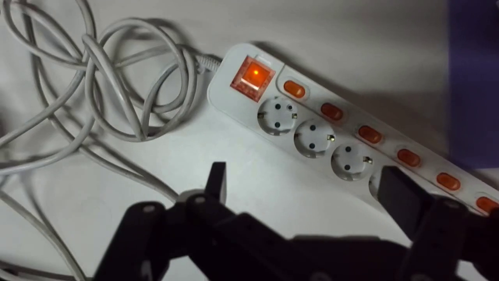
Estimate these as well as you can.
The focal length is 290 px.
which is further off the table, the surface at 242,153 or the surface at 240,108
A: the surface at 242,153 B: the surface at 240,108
B: the surface at 240,108
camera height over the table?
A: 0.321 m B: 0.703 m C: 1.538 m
A: 0.321 m
